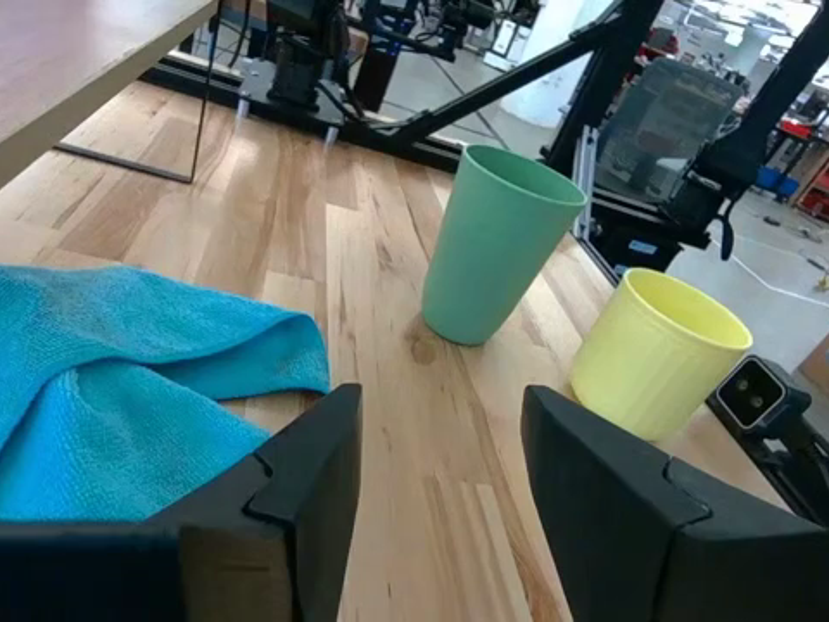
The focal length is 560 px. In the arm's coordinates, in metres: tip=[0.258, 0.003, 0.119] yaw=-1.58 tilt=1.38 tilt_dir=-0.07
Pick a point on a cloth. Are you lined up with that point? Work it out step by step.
Cloth: at (50, 380)
Spot straight below the gripper: below the picture
Offset right in the picture ≈ -0.117 m
Offset up in the picture ≈ 0.081 m
Picture right, in the arm's axes = (cos(yaw), sin(yaw)) = (cos(-1.58), sin(-1.58)) = (-0.009, -1.000)
Picture up, in the arm's axes = (-sin(yaw), cos(yaw)) = (1.000, -0.009)
Move = offset right * picture right + offset up * picture up = -0.117 * (-0.009, -1.000) + 0.081 * (1.000, -0.009) = (0.082, 0.116) m
New position = tip + move = (0.258, 0.003) + (0.082, 0.116) = (0.340, 0.119) m
Distance to move = sqrt(0.082^2 + 0.116^2) = 0.142 m
Lined up (within 0.02 m)? 0.142 >= 0.02, so no
